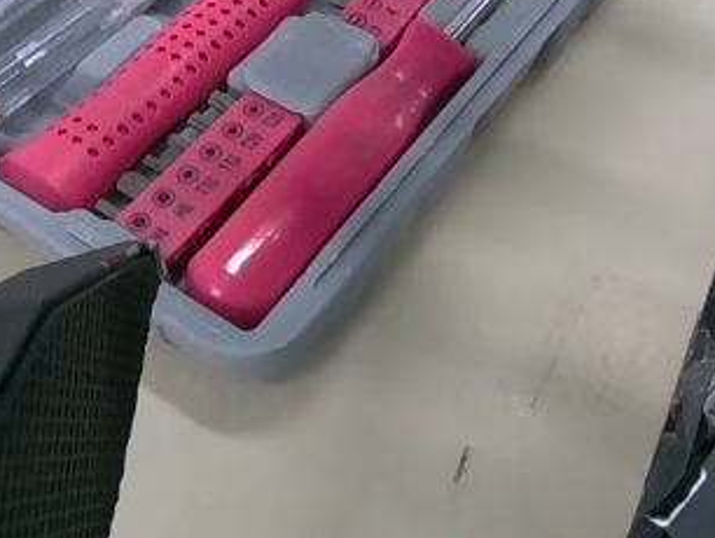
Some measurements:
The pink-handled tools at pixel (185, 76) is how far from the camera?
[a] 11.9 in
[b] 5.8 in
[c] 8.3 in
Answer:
[c]
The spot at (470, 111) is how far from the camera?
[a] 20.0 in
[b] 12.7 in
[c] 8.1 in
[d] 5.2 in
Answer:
[c]
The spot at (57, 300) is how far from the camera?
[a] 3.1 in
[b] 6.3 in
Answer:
[a]
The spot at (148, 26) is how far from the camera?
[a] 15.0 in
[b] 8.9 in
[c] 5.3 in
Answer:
[b]
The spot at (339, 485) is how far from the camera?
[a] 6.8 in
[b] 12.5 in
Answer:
[a]
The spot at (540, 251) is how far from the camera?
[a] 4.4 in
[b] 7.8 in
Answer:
[b]
